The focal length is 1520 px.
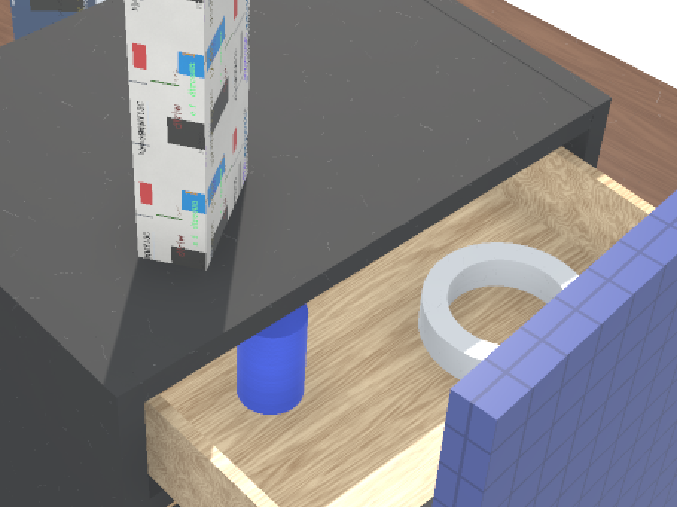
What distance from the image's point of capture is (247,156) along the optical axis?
2.952 feet

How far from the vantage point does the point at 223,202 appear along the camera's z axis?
2.818 feet

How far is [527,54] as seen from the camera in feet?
3.324

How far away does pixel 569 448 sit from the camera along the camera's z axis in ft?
1.936

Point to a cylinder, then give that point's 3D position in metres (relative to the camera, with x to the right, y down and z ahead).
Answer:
(274, 365), at (-0.037, 0.064, 0.872)

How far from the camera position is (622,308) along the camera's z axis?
1.816ft

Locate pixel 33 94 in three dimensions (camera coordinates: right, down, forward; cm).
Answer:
(-19.2, -10.0, 95.6)

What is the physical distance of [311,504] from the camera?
856mm

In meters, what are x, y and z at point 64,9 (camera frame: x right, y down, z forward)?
(-0.244, -0.218, 1.353)

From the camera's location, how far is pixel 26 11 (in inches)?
53.24

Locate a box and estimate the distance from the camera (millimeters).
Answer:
(189, 79), 758 millimeters

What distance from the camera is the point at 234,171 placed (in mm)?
870
